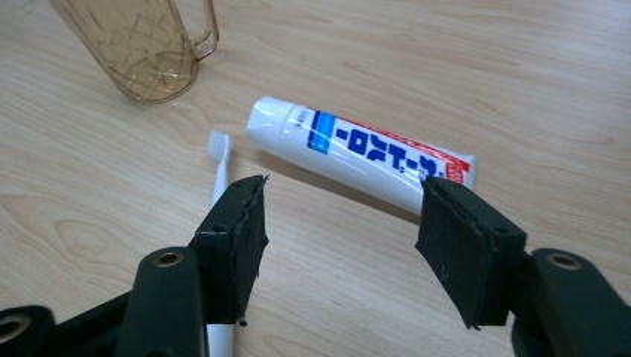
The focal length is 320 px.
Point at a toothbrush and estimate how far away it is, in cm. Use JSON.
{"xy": [219, 332], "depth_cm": 16.7}
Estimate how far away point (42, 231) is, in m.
0.22
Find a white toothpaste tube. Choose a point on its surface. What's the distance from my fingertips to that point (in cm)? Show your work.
Where the fingertips would meet: pixel (340, 197), depth ~ 11.2 cm
White toothpaste tube: pixel (381, 162), depth ~ 20.3 cm
Forward = object depth - fingertip depth = 20.3 - 11.2 = 9.1 cm
Right of the fingertips ~ 3.3 cm
Down from the fingertips ~ -1.6 cm
Total distance = sqrt(forward**2 + right**2 + down**2) = sqrt(9.1**2 + 3.3**2 + (-1.6)**2) = 9.8 cm
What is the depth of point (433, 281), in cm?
19.1
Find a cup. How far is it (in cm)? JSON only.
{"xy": [133, 33], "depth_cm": 22.7}
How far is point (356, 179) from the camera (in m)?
0.21
